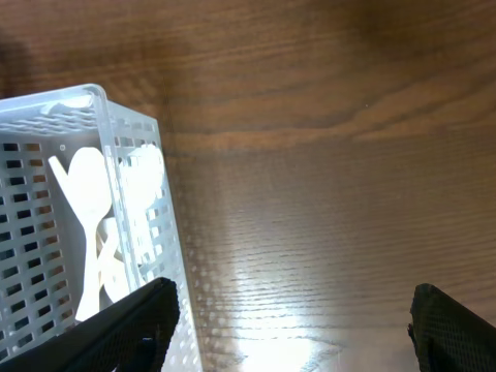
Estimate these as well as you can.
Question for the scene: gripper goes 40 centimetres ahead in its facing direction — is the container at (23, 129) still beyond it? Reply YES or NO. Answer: NO
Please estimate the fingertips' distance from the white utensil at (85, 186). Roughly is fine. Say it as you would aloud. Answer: twenty-five centimetres
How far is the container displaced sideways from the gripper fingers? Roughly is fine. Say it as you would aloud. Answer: left twenty centimetres
